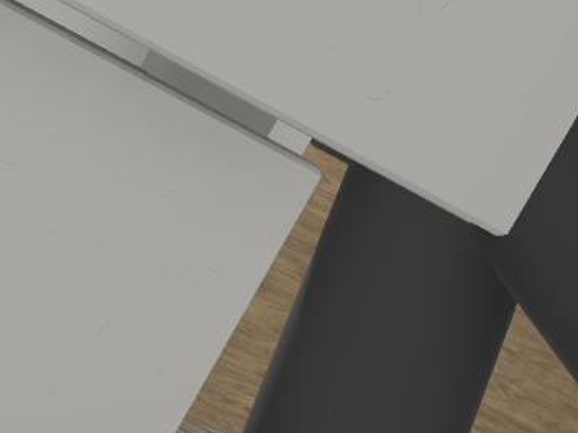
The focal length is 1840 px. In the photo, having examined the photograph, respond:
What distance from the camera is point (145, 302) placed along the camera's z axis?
0.403 meters

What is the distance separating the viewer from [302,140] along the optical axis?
50.1cm

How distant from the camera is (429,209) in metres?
0.678

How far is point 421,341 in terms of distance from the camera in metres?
0.666

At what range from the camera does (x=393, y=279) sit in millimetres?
671

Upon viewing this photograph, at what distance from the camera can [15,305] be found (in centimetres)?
39.9
